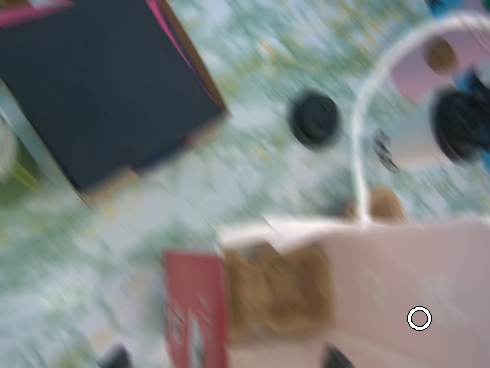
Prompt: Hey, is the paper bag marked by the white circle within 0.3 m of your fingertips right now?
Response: yes

